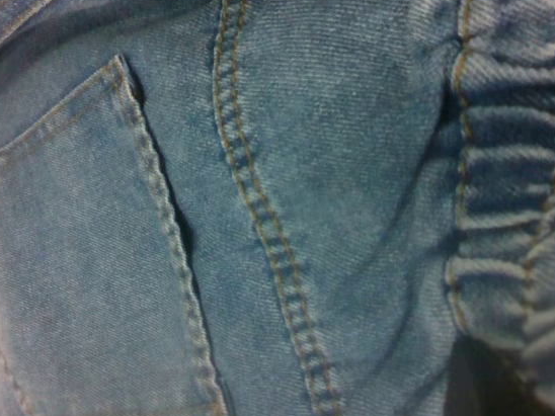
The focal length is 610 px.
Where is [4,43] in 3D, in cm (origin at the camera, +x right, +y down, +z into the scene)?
(-9.0, -5.5, 20.6)

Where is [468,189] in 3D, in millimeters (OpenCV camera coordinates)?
(40, -4, 130)

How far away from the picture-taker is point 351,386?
154mm

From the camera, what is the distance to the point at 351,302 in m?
0.149

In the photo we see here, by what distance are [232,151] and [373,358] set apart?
63 mm

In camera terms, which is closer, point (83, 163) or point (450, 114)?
point (450, 114)

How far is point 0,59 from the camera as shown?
21.5 centimetres

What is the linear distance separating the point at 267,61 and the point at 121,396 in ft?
0.421

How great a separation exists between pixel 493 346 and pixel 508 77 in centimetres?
5.3

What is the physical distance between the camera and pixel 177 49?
174 millimetres

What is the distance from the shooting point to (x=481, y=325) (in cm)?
12.6

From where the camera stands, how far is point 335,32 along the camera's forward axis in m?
0.140

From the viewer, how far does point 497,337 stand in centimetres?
12.3

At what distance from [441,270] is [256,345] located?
0.188ft

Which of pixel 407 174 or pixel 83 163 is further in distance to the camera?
pixel 83 163

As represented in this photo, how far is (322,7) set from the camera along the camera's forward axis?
0.141 meters

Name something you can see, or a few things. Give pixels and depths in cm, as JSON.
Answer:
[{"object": "waistband", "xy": [532, 223], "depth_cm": 12.1}, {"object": "back pocket", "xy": [87, 283], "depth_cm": 22.1}]
